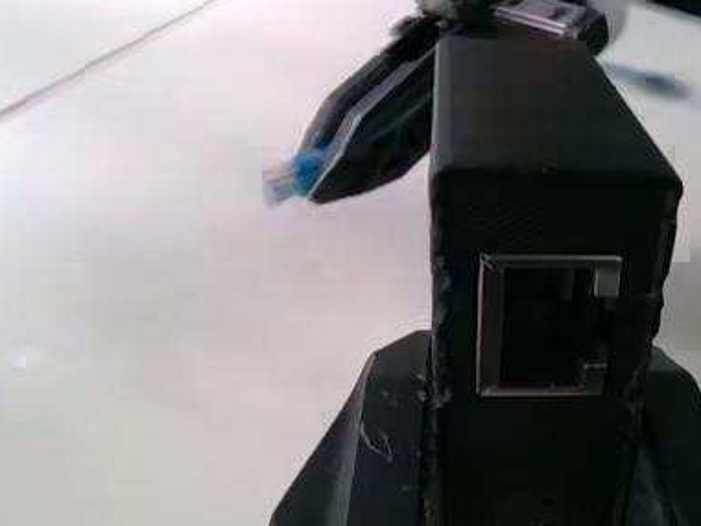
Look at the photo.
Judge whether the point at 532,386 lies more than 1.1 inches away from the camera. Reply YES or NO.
YES
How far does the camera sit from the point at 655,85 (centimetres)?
I'd estimate 50.4 centimetres.
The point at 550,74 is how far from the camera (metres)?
That's 0.088 metres.
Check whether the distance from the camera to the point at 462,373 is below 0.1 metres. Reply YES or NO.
YES
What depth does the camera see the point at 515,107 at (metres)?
Roughly 0.077 metres.
